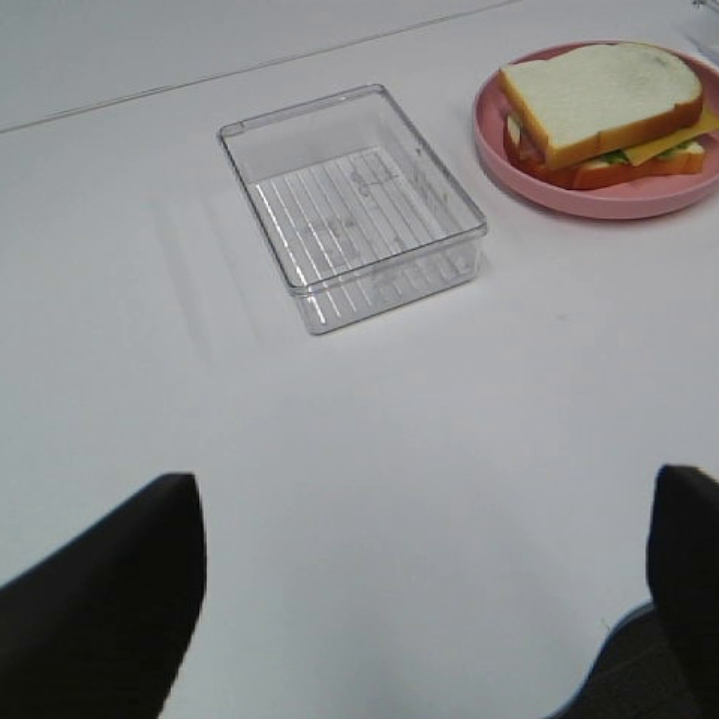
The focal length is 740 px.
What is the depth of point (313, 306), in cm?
45.9
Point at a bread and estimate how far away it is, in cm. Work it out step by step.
Position in the image: (592, 101)
Endpoints: (520, 121), (687, 68)
Apparent size = sqrt((687 - 520)^2 + (121 - 68)^2) = 175 px
True size: about 13.5 cm
Distance from the camera = focal length * true size / apparent size = 740 * 13.5 / 175 = 57.1 cm
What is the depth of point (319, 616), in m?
0.357
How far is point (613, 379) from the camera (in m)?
0.442
